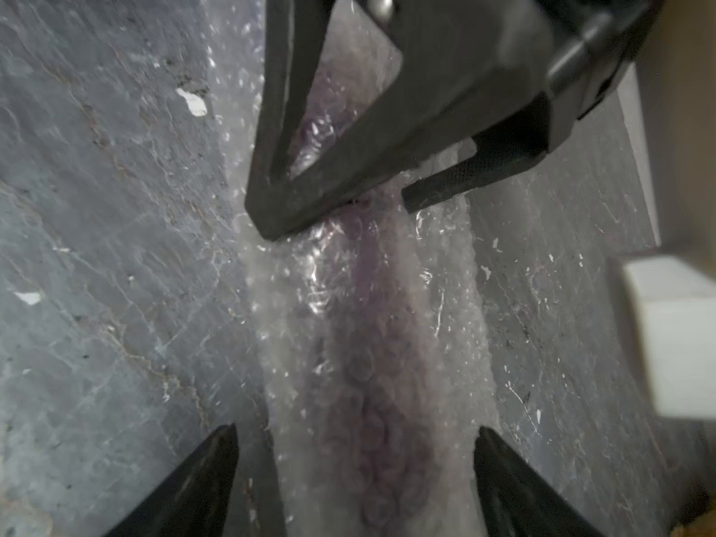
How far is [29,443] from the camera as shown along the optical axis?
9.5 centimetres

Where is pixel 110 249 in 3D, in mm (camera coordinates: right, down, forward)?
(-91, -6, 111)

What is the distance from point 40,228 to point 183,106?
6.7cm

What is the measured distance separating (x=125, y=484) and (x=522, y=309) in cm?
24.4

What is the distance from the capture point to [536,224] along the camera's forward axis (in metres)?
0.25

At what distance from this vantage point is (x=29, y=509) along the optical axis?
0.09m

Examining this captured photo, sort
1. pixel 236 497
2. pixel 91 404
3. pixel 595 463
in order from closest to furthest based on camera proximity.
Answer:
pixel 236 497
pixel 91 404
pixel 595 463

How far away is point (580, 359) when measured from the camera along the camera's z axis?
264mm

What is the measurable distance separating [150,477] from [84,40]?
6.04 inches

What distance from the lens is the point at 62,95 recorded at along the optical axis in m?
0.11

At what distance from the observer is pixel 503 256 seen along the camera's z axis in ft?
0.73

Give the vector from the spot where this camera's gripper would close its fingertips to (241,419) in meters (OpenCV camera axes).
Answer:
(-0.050, 0.008, 0.031)

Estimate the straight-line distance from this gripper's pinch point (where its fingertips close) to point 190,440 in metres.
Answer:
0.07

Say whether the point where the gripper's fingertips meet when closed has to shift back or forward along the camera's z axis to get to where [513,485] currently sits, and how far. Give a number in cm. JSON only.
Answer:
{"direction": "back", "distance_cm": 2.0}

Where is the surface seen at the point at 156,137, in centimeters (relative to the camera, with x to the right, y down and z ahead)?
(-8.1, -4.9, 12.2)

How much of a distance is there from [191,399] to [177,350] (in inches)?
0.74

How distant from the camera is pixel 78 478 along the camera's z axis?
3.93 inches

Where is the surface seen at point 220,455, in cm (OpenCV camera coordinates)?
(-3.6, 4.6, 7.9)

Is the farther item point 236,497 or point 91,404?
point 91,404

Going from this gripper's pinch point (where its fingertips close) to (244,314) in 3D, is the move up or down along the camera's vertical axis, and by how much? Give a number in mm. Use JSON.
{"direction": "up", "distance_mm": 32}

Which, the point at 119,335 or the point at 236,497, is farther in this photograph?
the point at 119,335

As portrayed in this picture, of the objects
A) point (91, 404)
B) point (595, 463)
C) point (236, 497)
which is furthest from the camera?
point (595, 463)

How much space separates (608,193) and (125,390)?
442mm

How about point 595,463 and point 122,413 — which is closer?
point 122,413

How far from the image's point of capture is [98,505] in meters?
0.10

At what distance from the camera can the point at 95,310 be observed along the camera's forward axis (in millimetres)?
107

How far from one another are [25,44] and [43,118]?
0.03 meters
